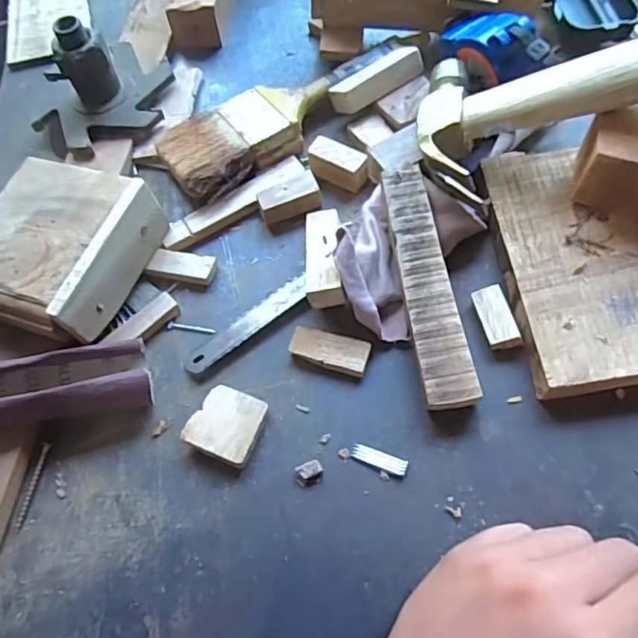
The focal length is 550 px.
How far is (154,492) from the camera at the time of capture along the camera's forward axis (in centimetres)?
29.9

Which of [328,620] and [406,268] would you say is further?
[406,268]

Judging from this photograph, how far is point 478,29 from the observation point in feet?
1.210

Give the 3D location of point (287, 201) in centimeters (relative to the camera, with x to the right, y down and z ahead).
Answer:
(-2.1, -7.7, 36.2)

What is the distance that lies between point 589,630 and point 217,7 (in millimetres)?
473

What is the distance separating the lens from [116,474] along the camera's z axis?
305 millimetres

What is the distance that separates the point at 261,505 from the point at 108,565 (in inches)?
3.38

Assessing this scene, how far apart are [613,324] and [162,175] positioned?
1.026 feet

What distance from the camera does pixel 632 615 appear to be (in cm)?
20.3

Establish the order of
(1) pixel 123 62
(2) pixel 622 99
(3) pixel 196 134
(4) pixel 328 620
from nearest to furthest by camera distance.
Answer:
1. (4) pixel 328 620
2. (2) pixel 622 99
3. (3) pixel 196 134
4. (1) pixel 123 62

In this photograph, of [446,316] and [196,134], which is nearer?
[446,316]

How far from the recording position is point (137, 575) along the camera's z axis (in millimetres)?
280

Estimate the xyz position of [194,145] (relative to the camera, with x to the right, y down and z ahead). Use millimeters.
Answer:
(-85, -118, 375)

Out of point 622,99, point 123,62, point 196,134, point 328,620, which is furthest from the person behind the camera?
point 123,62

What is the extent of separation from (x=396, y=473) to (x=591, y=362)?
117mm

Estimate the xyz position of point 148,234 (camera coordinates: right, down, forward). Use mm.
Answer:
(-109, -54, 349)

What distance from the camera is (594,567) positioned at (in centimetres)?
22.3

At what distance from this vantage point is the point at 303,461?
30.0 centimetres

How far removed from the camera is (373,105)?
1.307 feet

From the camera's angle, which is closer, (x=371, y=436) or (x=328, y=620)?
(x=328, y=620)

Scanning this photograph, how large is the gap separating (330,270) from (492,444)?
13.1cm

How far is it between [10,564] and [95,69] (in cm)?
33.0

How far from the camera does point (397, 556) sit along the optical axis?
274 mm
